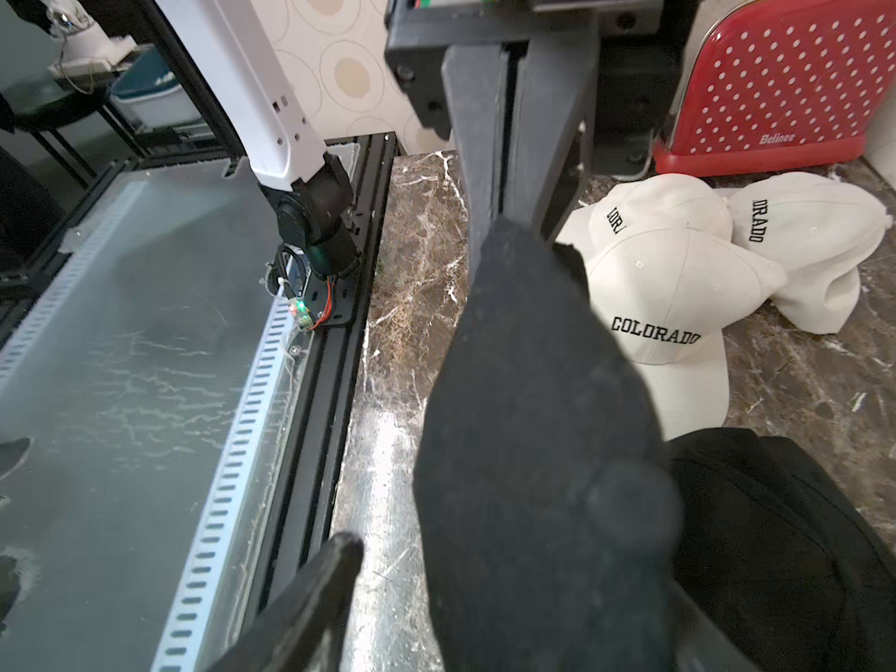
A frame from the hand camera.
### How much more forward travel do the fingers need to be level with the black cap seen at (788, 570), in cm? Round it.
7

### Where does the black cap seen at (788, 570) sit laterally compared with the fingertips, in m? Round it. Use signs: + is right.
0.17

